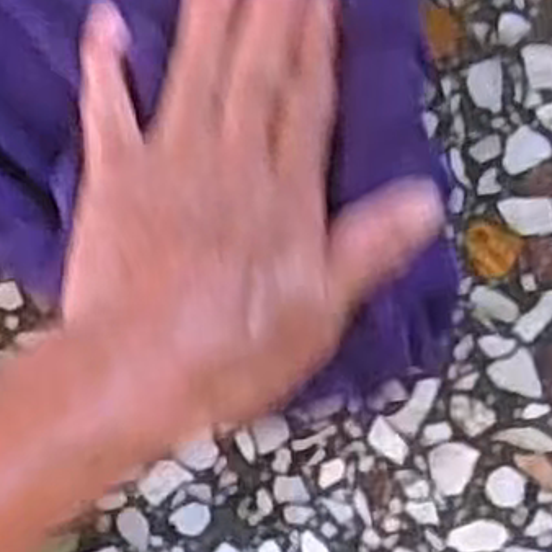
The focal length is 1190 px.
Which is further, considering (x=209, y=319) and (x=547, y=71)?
(x=547, y=71)

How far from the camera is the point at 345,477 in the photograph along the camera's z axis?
0.425 metres

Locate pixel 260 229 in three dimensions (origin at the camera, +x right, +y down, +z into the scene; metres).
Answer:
(-0.005, -0.015, 0.383)

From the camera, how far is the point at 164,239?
14.71 inches

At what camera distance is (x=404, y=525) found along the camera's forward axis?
426 mm

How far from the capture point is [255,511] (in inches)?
16.71

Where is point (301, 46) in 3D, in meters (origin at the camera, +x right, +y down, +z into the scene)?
(0.009, -0.078, 0.404)

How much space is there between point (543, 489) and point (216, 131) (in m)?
0.166

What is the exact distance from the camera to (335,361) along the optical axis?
39.2 cm

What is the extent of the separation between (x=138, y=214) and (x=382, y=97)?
92mm

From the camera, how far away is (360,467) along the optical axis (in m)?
0.424

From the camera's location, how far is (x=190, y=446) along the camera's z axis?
0.424 metres

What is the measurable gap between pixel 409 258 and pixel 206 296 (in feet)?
0.240

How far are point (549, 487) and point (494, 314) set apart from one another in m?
0.062

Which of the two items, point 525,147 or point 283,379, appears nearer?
point 283,379

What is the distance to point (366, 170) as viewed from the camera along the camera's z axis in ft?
1.307

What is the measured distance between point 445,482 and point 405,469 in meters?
0.014

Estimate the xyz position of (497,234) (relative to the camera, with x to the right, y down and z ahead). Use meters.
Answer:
(0.077, -0.015, 0.421)

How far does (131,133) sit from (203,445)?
0.113 m

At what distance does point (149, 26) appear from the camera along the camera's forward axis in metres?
0.407

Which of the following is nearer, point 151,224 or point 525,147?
point 151,224
